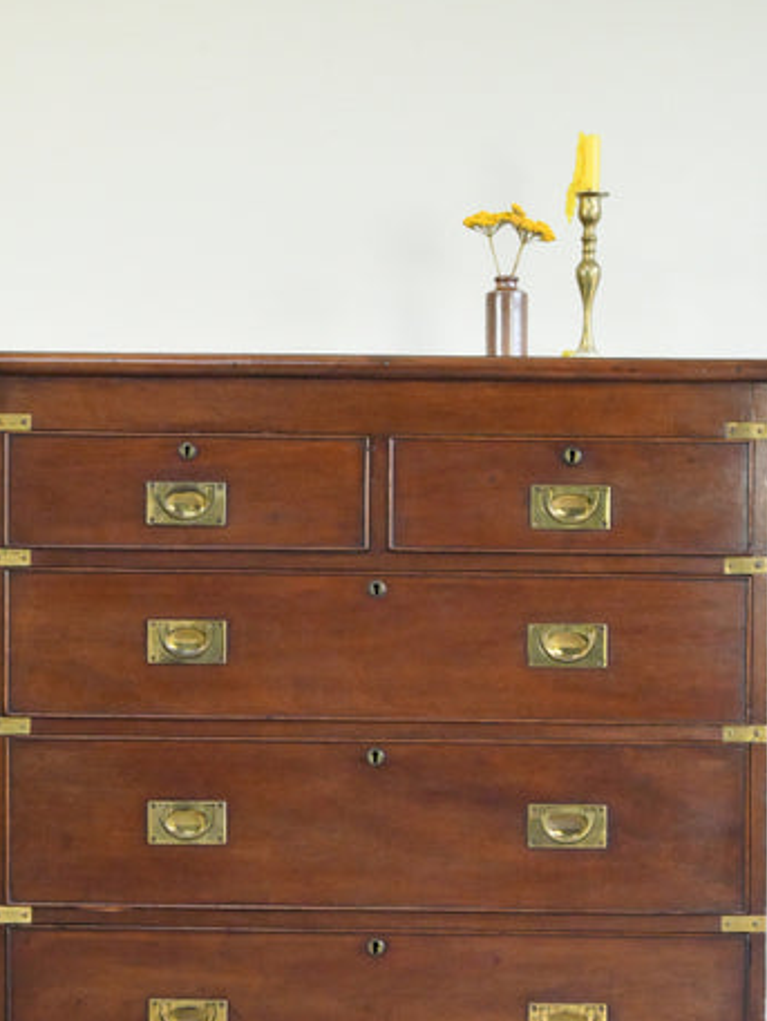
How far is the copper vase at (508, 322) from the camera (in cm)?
280.7
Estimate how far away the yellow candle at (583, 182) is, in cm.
284.0
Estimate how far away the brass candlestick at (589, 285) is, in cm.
288.9
